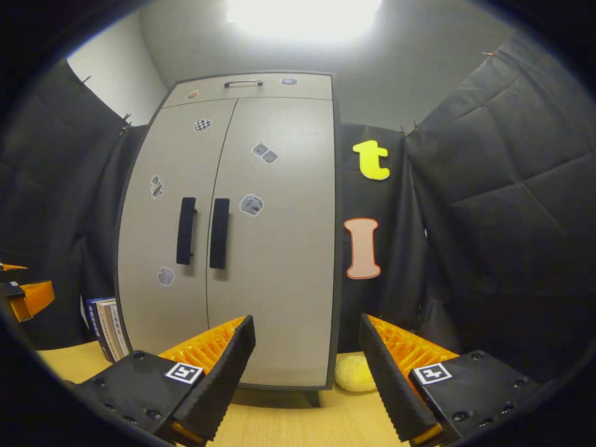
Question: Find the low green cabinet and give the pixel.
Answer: not visible

